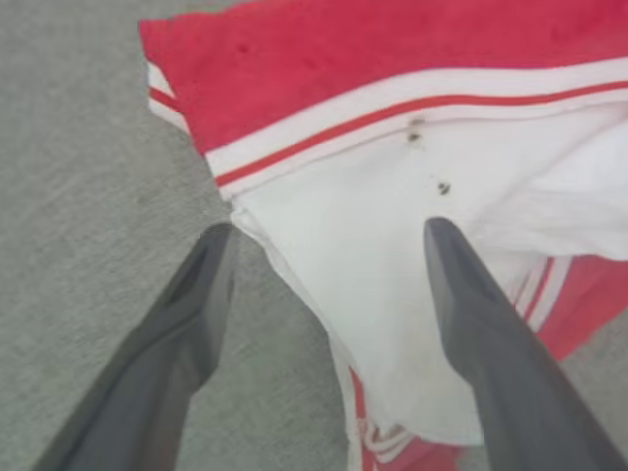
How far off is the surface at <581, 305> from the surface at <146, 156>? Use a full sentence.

As the crow flies, the surface at <146, 156> to the surface at <581, 305> is 6.8 inches.

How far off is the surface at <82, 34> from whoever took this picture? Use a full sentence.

The distance from the camera to the surface at <82, 34> comes out to 8.1 inches.

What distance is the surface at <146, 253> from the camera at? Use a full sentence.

In camera coordinates, the surface at <146, 253> has a depth of 7.3 inches.

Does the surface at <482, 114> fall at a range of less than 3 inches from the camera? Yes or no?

No

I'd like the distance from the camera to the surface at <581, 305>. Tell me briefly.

The scene depth at the surface at <581, 305> is 6.8 inches.

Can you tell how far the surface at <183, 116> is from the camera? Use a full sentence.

The distance from the camera to the surface at <183, 116> comes out to 7.2 inches.

